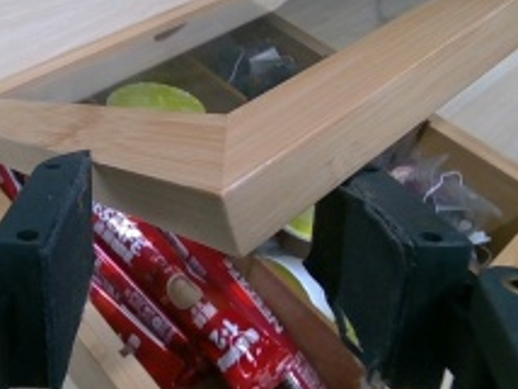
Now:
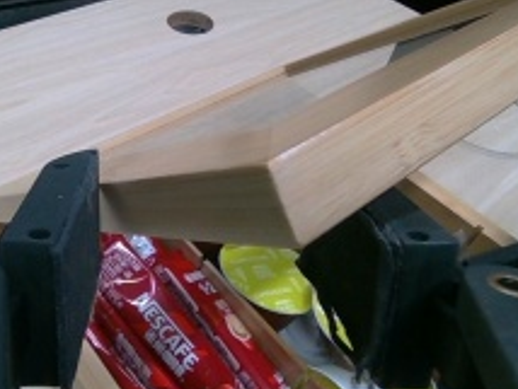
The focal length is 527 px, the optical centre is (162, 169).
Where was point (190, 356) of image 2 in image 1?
[137, 241]
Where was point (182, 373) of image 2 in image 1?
[130, 257]
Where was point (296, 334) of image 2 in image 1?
hidden
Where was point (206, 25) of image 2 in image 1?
out of view
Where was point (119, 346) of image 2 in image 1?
hidden
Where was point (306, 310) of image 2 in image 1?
hidden
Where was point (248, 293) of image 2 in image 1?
hidden
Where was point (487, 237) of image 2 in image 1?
[435, 130]
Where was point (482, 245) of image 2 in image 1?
[431, 138]
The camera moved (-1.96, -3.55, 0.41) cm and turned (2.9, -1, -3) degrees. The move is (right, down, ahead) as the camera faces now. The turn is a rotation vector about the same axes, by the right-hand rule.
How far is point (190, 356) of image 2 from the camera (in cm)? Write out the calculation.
In image 1: (137, 241)
Lens distortion: small
Corrected for the turn = (137, 241) rotated by (-2.9, 1, 3) degrees = (142, 267)
Parallax in y = 267 - 356 = -89 px
Pixels from centre = 267 - 169 = 98 px
Depth = (focal length * move down - pixels from centre * move ahead) / parallax = (527 * (-3.55) - 98 * 0.41) / (-89) = (-1870.85 - 40.18) / (-89) = -1911.03 / (-89) = 21.5 cm
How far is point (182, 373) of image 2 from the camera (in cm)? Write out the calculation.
In image 1: (130, 257)
Lens distortion: small
Corrected for the turn = (130, 257) rotated by (-2.9, 1, 3) degrees = (134, 283)
Parallax in y = 283 - 373 = -90 px
Pixels from centre = 283 - 169 = 114 px
Depth = (focal length * move down - pixels from centre * move ahead) / parallax = (527 * (-3.55) - 114 * 0.41) / (-90) = (-1870.85 - 46.74) / (-90) = -1917.59 / (-90) = 21.3 cm
